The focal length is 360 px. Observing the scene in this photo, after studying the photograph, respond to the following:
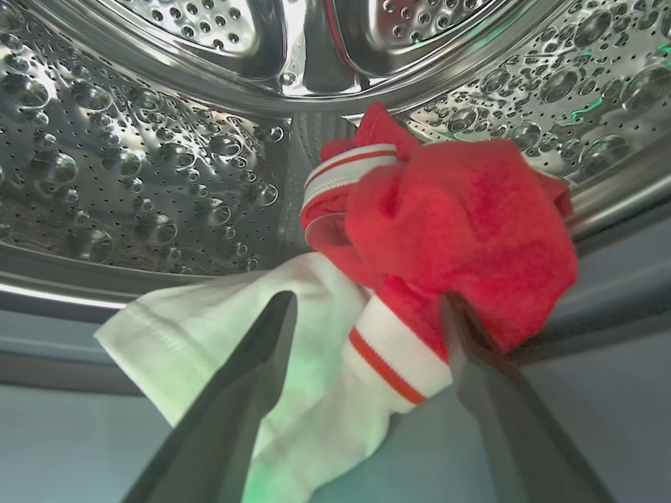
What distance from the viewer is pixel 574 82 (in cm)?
25.1

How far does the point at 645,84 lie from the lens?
0.680 ft

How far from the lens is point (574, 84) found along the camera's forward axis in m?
0.251

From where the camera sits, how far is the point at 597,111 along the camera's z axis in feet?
0.769

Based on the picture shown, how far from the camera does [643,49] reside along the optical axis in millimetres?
208

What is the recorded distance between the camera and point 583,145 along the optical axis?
0.787 ft

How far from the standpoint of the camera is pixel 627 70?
0.713 feet

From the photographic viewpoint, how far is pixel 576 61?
0.250 metres

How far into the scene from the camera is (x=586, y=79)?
0.243 meters
